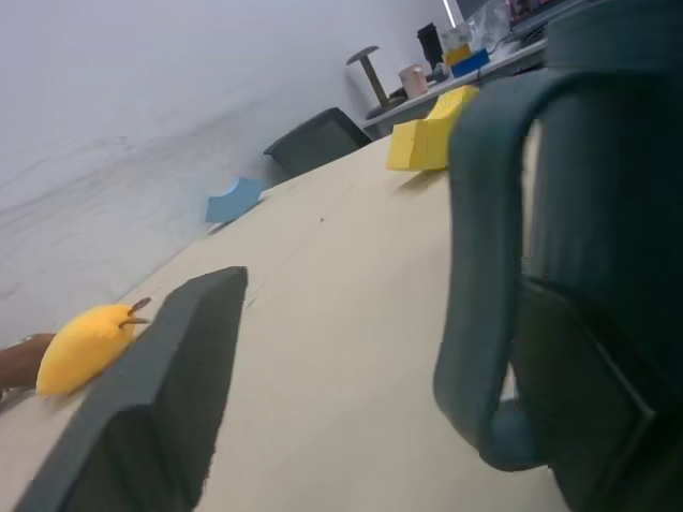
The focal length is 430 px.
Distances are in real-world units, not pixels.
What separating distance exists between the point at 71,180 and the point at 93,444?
782 millimetres

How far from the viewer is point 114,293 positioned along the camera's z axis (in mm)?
719

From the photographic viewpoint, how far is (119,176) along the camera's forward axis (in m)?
0.758

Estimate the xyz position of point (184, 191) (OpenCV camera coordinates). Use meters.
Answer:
(-0.314, -0.130, 0.849)

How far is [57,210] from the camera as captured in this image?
676 millimetres

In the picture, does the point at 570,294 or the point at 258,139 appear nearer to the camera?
the point at 570,294

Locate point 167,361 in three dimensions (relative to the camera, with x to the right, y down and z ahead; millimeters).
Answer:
(-27, 16, 65)

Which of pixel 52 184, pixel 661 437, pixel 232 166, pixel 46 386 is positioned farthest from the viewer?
pixel 232 166

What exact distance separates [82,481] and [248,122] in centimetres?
102.6

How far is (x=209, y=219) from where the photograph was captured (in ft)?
2.902

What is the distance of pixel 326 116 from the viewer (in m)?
1.134

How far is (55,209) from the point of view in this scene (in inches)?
26.53

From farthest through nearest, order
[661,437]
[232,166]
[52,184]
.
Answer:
[232,166]
[52,184]
[661,437]

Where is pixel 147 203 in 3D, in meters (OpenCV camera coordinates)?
(-0.363, -0.099, 0.788)

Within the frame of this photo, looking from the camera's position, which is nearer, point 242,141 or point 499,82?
point 499,82

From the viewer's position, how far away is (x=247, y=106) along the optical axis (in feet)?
3.298

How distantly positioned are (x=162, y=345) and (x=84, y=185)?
0.776 meters

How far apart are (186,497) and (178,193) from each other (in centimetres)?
83.9

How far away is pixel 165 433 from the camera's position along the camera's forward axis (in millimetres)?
67

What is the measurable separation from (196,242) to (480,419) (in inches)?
33.08

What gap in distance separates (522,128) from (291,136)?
41.47 inches

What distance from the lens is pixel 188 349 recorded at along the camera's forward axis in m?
0.069

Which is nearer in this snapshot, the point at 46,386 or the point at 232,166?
the point at 46,386
